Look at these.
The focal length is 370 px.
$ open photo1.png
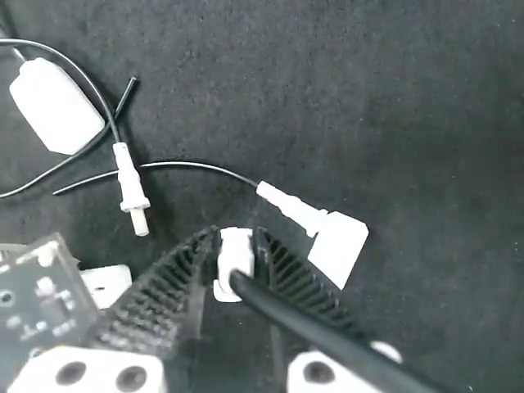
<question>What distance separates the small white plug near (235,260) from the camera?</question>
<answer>The estimated depth of the small white plug near (235,260) from the camera is 120 millimetres.</answer>
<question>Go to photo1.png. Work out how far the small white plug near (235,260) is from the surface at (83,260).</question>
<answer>Between the small white plug near (235,260) and the surface at (83,260), the distance is 146 millimetres.</answer>
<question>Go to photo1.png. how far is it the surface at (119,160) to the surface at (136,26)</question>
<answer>In the real scene, the surface at (119,160) and the surface at (136,26) are separated by 78 millimetres, point to point.</answer>
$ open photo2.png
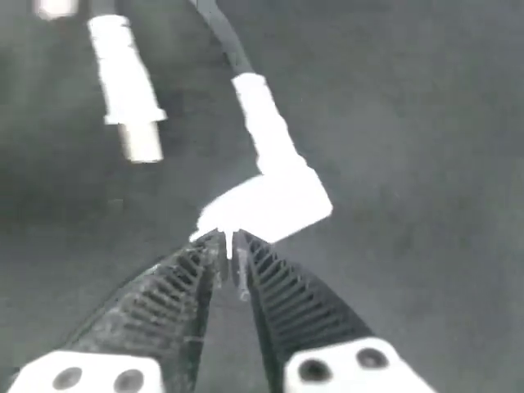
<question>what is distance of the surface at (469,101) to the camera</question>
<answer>The distance between the lens and the surface at (469,101) is 165 millimetres.</answer>
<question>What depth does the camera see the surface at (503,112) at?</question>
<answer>Relative to the camera, the surface at (503,112) sits at a depth of 167 millimetres.</answer>
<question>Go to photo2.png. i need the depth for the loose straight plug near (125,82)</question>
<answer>The z-distance from the camera to the loose straight plug near (125,82) is 145 millimetres.</answer>
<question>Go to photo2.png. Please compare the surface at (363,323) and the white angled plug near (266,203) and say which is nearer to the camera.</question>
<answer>In the comparison between the surface at (363,323) and the white angled plug near (266,203), the closer to the camera is the surface at (363,323).</answer>
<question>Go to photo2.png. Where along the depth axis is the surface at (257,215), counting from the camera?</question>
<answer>The distance between the lens and the surface at (257,215) is 147 millimetres.</answer>
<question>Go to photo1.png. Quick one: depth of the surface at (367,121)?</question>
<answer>The photo places the surface at (367,121) at a depth of 193 millimetres.</answer>
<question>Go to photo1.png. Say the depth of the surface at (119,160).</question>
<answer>The z-distance from the camera to the surface at (119,160) is 204 millimetres.</answer>
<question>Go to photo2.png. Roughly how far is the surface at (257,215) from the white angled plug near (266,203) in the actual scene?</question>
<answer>Measured point to point, the surface at (257,215) and the white angled plug near (266,203) are 6 millimetres apart.</answer>
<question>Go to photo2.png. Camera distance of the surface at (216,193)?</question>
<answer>From the lens, the surface at (216,193) is about 166 millimetres away.</answer>
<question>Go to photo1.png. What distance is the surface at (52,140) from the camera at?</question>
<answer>By my estimate, the surface at (52,140) is 209 millimetres from the camera.</answer>
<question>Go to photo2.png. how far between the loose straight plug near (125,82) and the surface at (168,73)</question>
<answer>The Euclidean distance from the loose straight plug near (125,82) to the surface at (168,73) measures 17 millimetres.</answer>
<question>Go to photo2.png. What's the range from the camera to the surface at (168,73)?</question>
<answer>The distance between the camera and the surface at (168,73) comes out to 150 millimetres.</answer>
